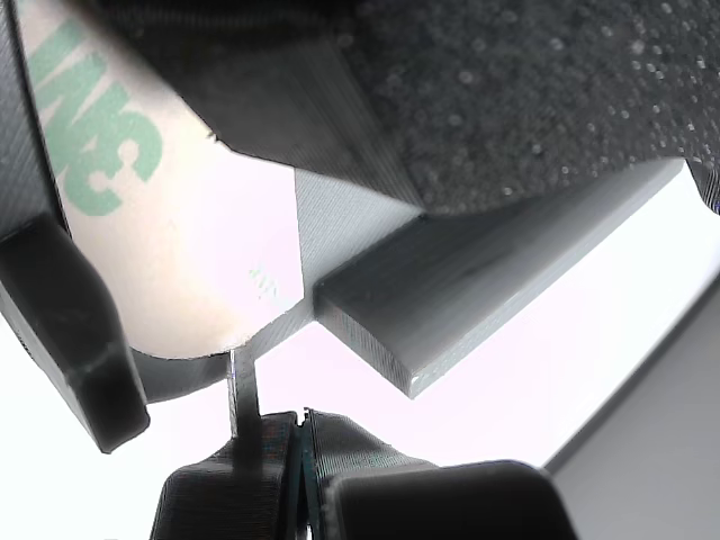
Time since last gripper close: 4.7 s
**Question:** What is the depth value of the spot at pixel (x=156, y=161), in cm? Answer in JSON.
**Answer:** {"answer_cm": 8.0}

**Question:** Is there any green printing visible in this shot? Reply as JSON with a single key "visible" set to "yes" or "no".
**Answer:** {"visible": "yes"}

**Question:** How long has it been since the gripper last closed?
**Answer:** 4.7 s

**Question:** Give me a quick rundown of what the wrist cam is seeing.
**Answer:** It's a close-up of dark grey parts with angular edges over a bright, washed-out white surface. A tan sheet with green 3M lettering sits at the upper left, and a speckled dark grey surface fills the upper right. Dark gripper tips poke in from the bottom edge, near a thin strip sticking up to the sheet.

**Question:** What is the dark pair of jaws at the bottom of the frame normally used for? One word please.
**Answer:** gripping

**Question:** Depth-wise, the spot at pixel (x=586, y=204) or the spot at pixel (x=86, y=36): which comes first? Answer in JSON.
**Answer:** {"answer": "spot at pixel (x=86, y=36)"}

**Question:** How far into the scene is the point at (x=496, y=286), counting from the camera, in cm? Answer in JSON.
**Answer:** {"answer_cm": 12.2}

